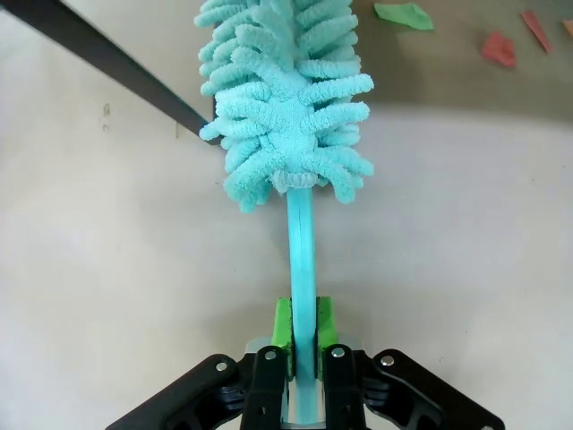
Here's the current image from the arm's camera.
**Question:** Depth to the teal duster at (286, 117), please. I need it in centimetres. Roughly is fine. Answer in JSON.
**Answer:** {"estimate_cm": 11}

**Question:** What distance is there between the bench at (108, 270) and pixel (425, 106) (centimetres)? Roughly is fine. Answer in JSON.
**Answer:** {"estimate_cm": 23}

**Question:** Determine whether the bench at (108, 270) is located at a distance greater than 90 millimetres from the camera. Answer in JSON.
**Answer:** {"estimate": true}

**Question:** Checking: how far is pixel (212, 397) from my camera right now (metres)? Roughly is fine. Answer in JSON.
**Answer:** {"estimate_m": 0.09}

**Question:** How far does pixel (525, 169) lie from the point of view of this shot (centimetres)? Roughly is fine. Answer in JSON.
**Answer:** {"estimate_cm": 17}

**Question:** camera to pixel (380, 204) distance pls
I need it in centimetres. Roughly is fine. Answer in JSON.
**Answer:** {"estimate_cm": 18}

